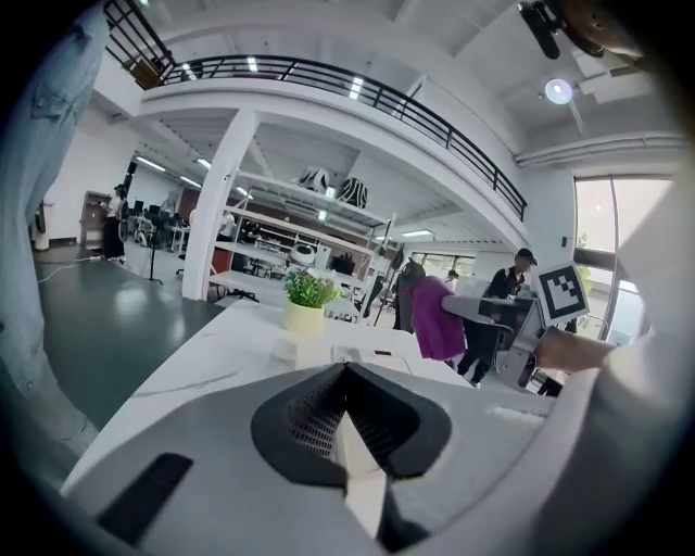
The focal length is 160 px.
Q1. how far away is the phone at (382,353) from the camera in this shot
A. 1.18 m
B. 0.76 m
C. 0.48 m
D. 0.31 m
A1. D

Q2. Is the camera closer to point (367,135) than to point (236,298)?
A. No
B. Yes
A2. B

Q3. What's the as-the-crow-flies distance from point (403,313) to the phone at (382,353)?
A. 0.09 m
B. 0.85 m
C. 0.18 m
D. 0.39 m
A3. B

